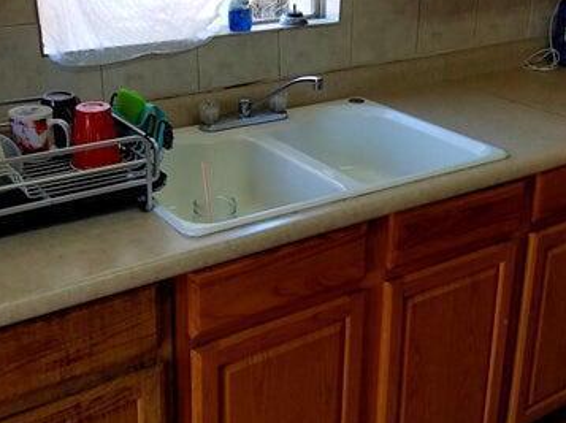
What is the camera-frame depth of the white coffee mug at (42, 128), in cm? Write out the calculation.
Edge pixels: (10, 128), (69, 128)
True span parallel to the image plane ≈ 10.7 cm
Span in the image = 69 − 10 = 59 px
Focal length ≈ 760 px
Depth = focal length × true span ÷ span in the image = 760 × 10.7 ÷ 59 = 137.8 cm
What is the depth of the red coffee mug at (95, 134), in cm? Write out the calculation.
Edge pixels: (96, 101), (96, 168)
True span parallel to the image plane ≈ 12.1 cm
Span in the image = 168 − 101 = 67 px
Depth = focal length × true span ÷ span in the image = 760 × 12.1 ÷ 67 = 137.3 cm
